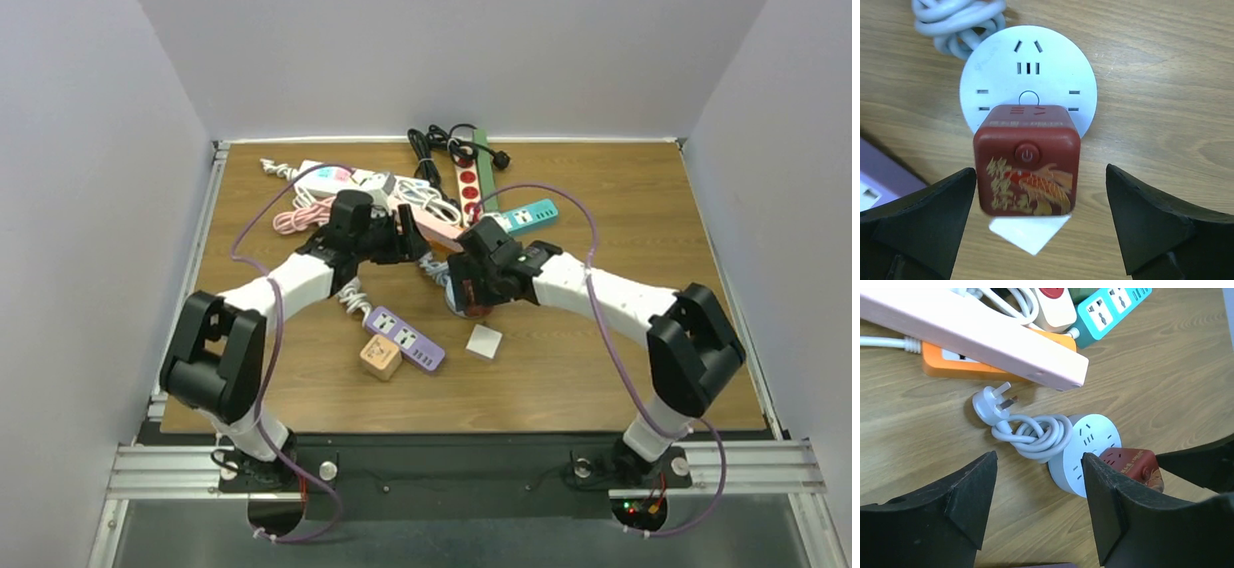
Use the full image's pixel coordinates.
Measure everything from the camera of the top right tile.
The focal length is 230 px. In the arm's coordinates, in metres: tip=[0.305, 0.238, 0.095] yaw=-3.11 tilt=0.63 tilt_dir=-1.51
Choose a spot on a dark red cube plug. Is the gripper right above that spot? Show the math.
Dark red cube plug: pixel (1026, 168)
Spot straight below the gripper: (1040, 171)
Offset right in the image ≈ -0.005 m
Offset up in the image ≈ 0.012 m
Image right, in the arm's axes = (cos(yaw), sin(yaw)) = (cos(-3.11), sin(-3.11)) = (-1.000, -0.032)
Image up, in the arm's axes = (-sin(yaw), cos(yaw)) = (0.032, -1.000)
Move = offset right * image right + offset up * image up = -0.005 * (-1.000, -0.032) + 0.012 * (0.032, -1.000) = (0.005, -0.012) m
Goal = tip + move = (0.305, 0.238) + (0.005, -0.012) = (0.310, 0.226) m
Distance to move = sqrt(0.005^2 + (-0.012)^2) = 0.013 m
Lined up (within 0.02 m)? 0.013 < 0.02, so yes
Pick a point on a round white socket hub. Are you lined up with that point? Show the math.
Round white socket hub: pixel (1028, 76)
Spot straight below the gripper: (1040, 171)
Offset right in the image ≈ -0.007 m
Offset up in the image ≈ 0.060 m
Image right, in the arm's axes = (cos(yaw), sin(yaw)) = (cos(-3.11), sin(-3.11)) = (-1.000, -0.032)
Image up, in the arm's axes = (-sin(yaw), cos(yaw)) = (0.032, -1.000)
Move = offset right * image right + offset up * image up = -0.007 * (-1.000, -0.032) + 0.060 * (0.032, -1.000) = (0.009, -0.060) m
Goal = tip + move = (0.305, 0.238) + (0.009, -0.060) = (0.314, 0.178) m
Distance to move = sqrt(0.009^2 + (-0.060)^2) = 0.061 m
Lined up (within 0.02 m)? 0.061 >= 0.02, so no
